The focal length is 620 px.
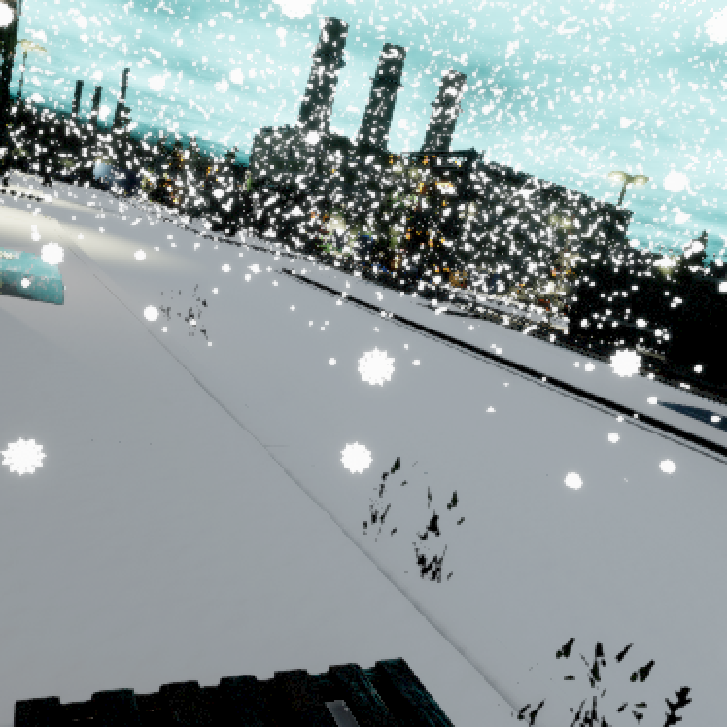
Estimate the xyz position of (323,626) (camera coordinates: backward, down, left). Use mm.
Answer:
(-3898, 1632, 263)

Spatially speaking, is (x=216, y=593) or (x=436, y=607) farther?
(x=436, y=607)

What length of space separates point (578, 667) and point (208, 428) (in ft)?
13.4

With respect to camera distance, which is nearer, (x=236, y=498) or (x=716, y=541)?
(x=236, y=498)

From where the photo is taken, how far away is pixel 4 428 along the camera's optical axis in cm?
531

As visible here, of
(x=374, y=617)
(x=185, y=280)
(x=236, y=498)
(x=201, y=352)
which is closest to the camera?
(x=374, y=617)

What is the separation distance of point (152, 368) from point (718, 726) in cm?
700

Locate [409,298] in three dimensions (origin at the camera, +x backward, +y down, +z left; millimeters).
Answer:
(-34587, -3631, -2392)

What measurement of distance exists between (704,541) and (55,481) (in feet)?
25.7

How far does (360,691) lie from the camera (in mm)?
3164

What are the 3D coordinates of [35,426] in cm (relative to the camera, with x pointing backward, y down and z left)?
(-552, 58, 303)

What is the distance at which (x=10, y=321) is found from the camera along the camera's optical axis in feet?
28.6

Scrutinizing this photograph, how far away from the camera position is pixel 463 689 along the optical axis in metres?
3.73

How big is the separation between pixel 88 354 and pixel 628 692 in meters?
7.09

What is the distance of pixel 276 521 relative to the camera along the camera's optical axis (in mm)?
5080

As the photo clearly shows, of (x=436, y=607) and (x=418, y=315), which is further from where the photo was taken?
(x=418, y=315)

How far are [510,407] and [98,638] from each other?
1139 cm

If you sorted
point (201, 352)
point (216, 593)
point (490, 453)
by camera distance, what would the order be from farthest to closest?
1. point (201, 352)
2. point (490, 453)
3. point (216, 593)

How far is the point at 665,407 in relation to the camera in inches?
707

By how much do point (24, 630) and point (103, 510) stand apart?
4.55ft

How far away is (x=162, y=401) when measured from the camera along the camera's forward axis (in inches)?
281

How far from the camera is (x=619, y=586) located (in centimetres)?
637

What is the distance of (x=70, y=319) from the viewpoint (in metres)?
9.79
